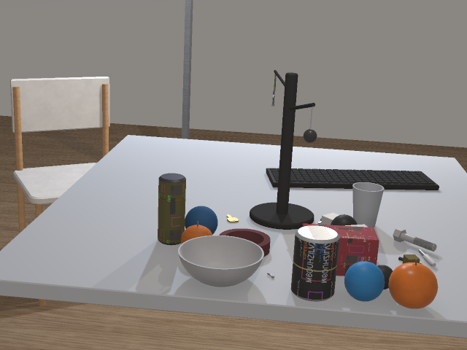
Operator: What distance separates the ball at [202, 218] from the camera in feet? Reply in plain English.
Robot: The ball at [202, 218] sits 4.5 ft from the camera.
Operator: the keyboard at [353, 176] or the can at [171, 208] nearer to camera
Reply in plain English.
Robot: From the camera's viewpoint, the closer of the keyboard at [353, 176] and the can at [171, 208] is the can.
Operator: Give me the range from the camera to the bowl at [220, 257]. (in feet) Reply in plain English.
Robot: The estimated depth of the bowl at [220, 257] from the camera is 4.2 ft.
